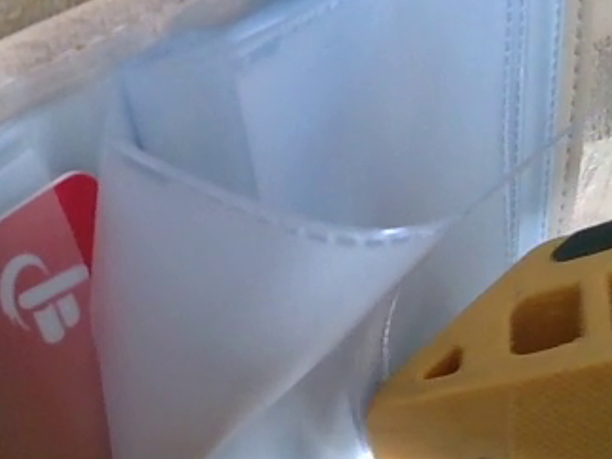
Let me know the depth of the surface at 48,323. Measure in inches.
=> 2.6 inches.
Let me know the depth of the surface at 69,420. Measure in inches.
=> 2.8 inches.
Let me know the depth of the surface at 379,141. Measure in inches.
=> 3.8 inches.
Let me know the depth of the surface at 169,128. Measure in inches.
=> 2.9 inches.
Let me know the depth of the surface at 340,27. Measure in inches.
=> 3.4 inches.
Let me know the depth of the surface at 546,253. Measure in inches.
=> 4.6 inches.
Distance of the surface at 512,2 from the lens? Measure in inches.
=> It's roughly 4.5 inches from the lens.
What is the direct line distance between the surface at 546,253 and the surface at 48,323? Measure in inches.
=> My estimate is 3.0 inches.
